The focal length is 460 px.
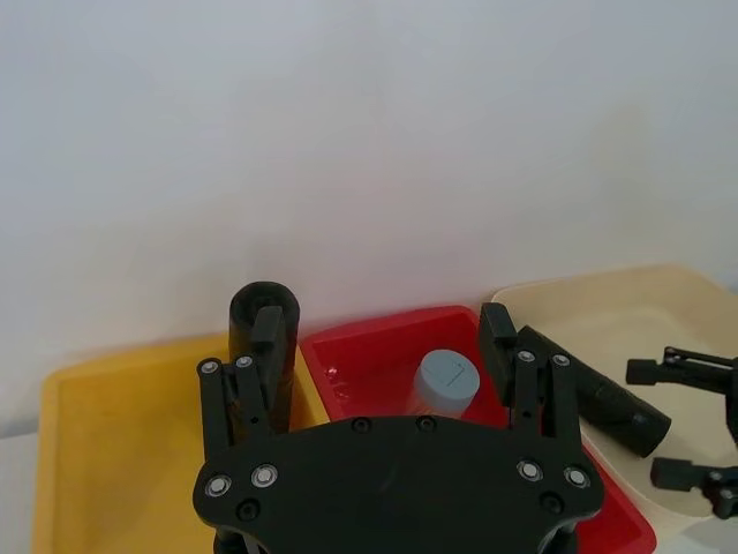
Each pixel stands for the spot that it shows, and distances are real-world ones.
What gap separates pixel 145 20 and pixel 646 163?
463 millimetres

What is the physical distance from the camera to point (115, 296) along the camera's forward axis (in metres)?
0.325

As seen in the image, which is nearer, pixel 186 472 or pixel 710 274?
pixel 186 472

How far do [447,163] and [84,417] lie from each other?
1.126 feet

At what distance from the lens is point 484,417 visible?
45.0 centimetres

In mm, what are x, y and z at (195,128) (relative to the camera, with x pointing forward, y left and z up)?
(267, 102, 88)

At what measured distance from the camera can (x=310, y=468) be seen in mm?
104

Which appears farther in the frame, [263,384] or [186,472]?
[186,472]

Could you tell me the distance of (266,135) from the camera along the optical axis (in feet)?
0.931

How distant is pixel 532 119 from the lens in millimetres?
365

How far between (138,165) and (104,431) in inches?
8.80

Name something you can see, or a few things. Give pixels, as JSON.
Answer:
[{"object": "bag", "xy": [263, 335]}]

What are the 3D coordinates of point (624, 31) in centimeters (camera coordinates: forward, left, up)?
(34.5, -19.7, 18.9)

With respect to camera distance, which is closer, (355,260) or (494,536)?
(494,536)

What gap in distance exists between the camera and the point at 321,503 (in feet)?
0.315

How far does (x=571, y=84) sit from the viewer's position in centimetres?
35.9

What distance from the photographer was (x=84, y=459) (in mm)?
343
